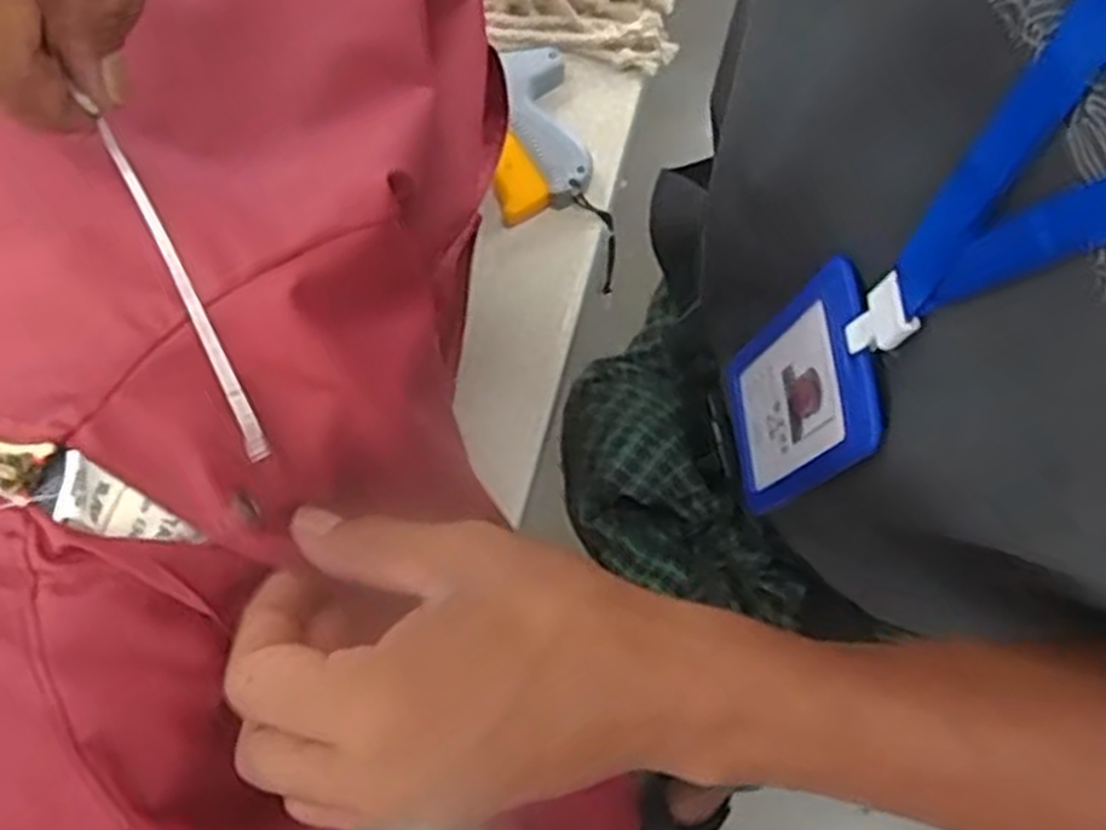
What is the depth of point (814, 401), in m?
0.360
